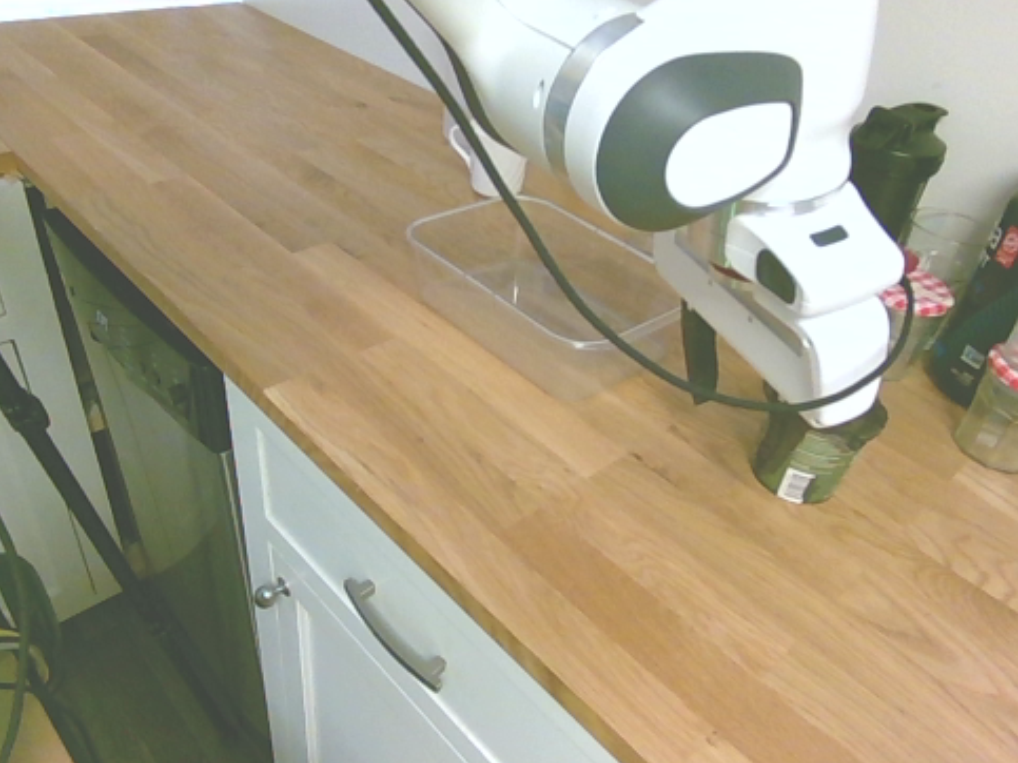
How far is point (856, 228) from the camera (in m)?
0.445
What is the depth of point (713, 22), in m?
0.363
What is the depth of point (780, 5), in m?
0.368
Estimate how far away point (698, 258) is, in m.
0.550
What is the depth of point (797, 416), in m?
0.525
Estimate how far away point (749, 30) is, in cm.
36.7
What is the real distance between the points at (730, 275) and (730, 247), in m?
0.035
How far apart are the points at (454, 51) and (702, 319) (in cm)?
25.9
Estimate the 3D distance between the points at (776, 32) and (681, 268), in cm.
21.4
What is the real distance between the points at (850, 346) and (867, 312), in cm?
2.0
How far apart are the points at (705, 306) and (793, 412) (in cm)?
9.3
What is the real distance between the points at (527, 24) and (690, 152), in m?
0.120
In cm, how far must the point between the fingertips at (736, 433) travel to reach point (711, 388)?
4.2
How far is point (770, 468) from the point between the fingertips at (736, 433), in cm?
5.0
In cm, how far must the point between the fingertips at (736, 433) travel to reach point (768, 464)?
5.4
